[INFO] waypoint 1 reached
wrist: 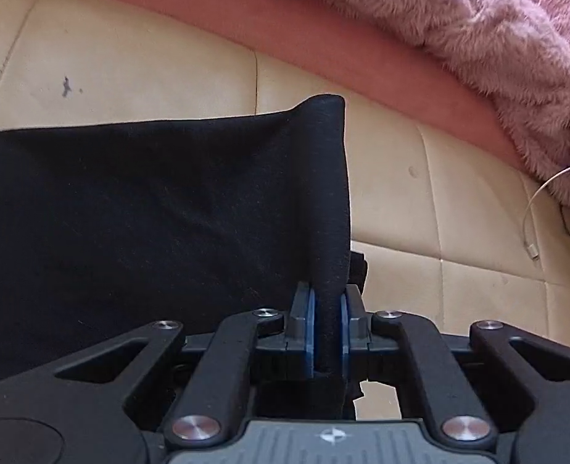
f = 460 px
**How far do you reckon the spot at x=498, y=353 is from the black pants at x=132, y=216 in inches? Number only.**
8.7

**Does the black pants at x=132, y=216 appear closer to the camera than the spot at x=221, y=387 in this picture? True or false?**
false

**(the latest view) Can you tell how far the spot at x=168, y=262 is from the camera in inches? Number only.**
9.9

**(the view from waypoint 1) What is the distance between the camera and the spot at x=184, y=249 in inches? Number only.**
10.1

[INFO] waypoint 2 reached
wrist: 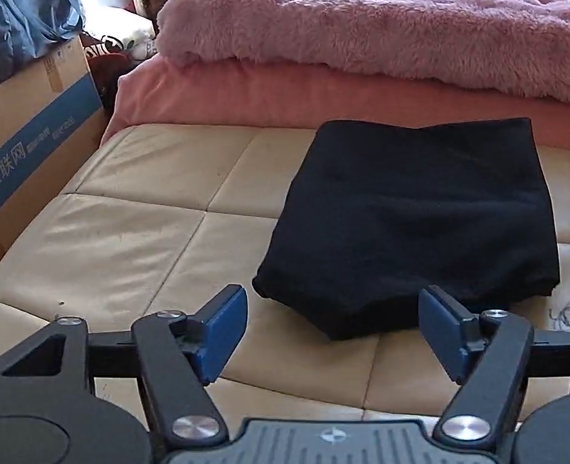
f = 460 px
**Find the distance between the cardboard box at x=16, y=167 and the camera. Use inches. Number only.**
42.6

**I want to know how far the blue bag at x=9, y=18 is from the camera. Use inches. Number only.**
36.1

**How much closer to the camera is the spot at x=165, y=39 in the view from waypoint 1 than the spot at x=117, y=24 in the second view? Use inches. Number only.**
40.6

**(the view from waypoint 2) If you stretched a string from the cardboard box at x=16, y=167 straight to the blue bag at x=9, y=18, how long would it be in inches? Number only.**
15.4

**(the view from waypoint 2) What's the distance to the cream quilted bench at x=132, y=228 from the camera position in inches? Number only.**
18.2

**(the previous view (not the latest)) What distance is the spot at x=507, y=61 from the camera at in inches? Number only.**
18.8

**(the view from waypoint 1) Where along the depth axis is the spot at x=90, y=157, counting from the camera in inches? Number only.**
10.2

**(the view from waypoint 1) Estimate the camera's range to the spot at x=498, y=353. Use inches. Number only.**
3.2

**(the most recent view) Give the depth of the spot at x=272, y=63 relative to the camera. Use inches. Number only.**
23.3

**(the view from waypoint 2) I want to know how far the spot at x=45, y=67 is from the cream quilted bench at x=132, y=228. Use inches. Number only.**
36.8

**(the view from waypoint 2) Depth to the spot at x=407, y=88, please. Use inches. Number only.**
21.1

